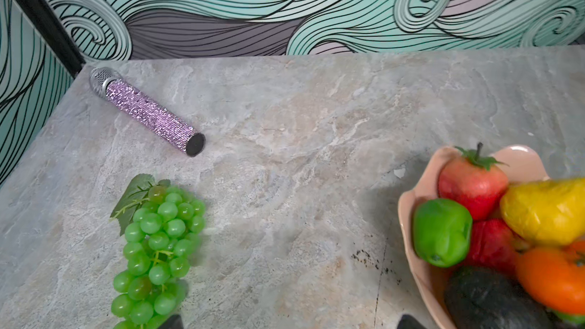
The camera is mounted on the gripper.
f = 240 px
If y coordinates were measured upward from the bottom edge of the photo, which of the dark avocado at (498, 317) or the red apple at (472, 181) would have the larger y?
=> The red apple.
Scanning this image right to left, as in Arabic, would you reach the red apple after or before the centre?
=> Before.
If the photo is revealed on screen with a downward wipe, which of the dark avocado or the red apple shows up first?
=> The red apple.
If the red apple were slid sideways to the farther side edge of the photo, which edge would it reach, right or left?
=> Left.
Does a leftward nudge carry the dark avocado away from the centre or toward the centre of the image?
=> Toward the centre.
